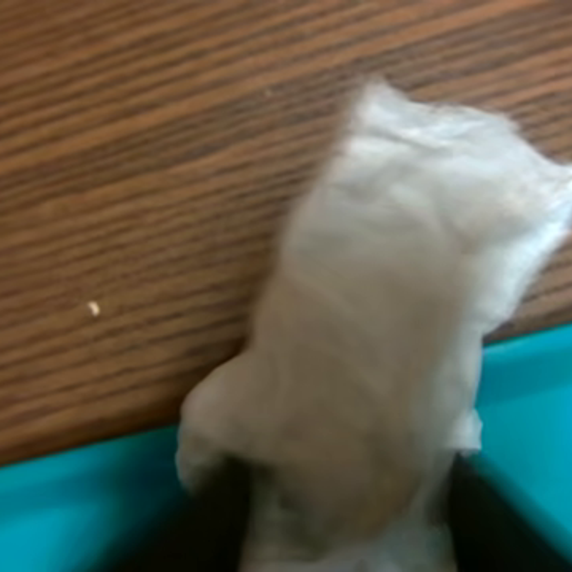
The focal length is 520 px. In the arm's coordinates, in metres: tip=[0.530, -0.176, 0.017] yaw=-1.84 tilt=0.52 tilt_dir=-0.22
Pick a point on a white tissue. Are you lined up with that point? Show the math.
White tissue: at (437, 212)
Where the gripper would land: (348, 470)
Error right in the image ≈ 0.018 m
Error up in the image ≈ 0.048 m
Image right, in the arm's axes = (cos(yaw), sin(yaw)) = (cos(-1.84), sin(-1.84)) = (-0.266, -0.964)
Image up, in the arm's axes = (-sin(yaw), cos(yaw)) = (0.964, -0.266)
Move = error right × image right + error up × image up = 0.018 × (-0.266, -0.964) + 0.048 × (0.964, -0.266) = (0.041, -0.030) m
Goal = tip + move = (0.530, -0.176) + (0.041, -0.030) = (0.571, -0.206) m
Distance to move = √(0.041² + (-0.030)²) = 0.051 m
Lined up (within 0.02 m)? 0.051 ≥ 0.02, so no
